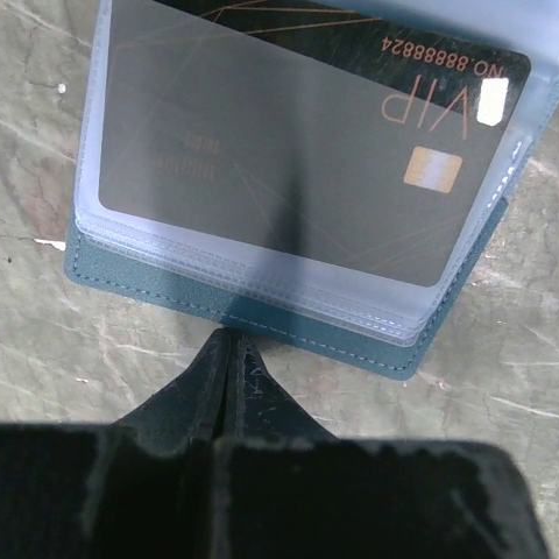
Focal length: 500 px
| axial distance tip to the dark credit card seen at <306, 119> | 0.015 m |
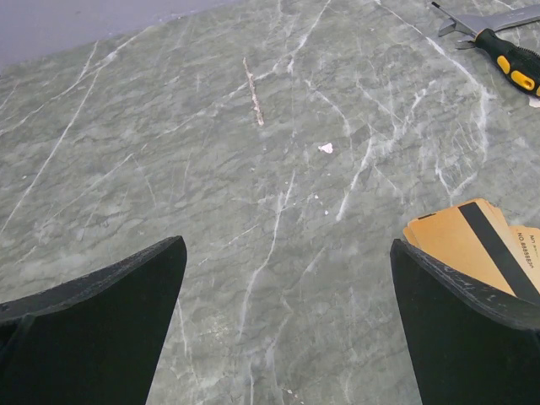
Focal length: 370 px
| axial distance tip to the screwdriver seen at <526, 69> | 0.191 m |
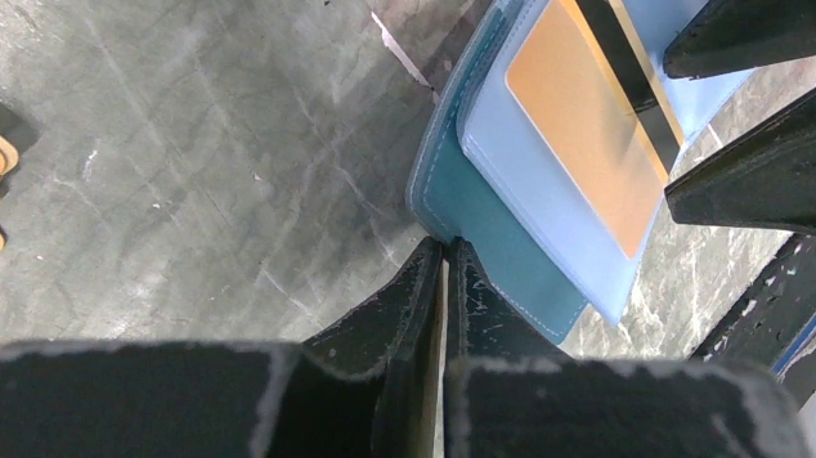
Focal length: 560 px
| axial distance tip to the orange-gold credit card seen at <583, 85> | 0.040 m |
